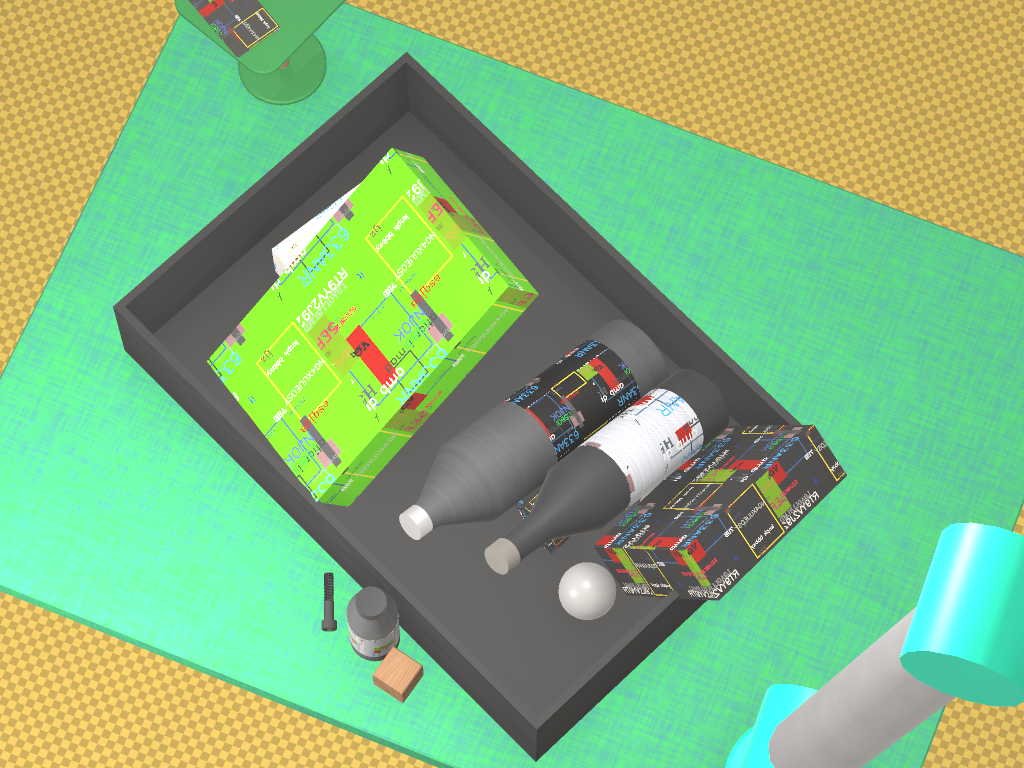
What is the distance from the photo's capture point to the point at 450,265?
3.537 meters

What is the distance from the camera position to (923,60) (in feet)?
15.104

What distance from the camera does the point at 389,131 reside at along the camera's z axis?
3.853 meters

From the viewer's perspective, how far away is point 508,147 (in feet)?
12.632

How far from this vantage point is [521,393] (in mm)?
3601

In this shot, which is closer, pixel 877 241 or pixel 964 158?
pixel 877 241

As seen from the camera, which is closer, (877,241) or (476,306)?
(476,306)

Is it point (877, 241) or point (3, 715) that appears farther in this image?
point (3, 715)

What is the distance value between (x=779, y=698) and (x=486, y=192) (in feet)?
2.170

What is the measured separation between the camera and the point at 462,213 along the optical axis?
140.92 inches

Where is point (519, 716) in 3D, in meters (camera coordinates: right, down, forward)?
(0.007, 0.316, 3.527)

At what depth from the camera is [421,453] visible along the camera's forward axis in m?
3.728

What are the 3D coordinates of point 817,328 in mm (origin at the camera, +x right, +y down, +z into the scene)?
(312, -57, 3780)

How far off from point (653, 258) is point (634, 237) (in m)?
0.030

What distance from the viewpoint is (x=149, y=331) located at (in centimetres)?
364.9

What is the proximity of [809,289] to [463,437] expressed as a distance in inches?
17.56

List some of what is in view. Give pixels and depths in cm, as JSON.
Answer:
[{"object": "ball", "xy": [587, 591], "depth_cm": 362.0}, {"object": "bottle", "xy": [373, 623], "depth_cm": 356.5}]

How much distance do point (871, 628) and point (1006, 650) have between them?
78.5 cm
